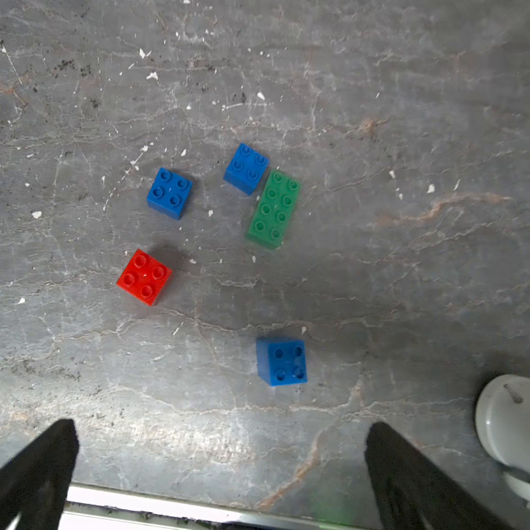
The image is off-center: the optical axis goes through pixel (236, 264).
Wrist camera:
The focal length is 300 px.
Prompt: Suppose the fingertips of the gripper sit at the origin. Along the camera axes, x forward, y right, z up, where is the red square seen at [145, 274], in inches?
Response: (5.6, -2.5, 1.7)

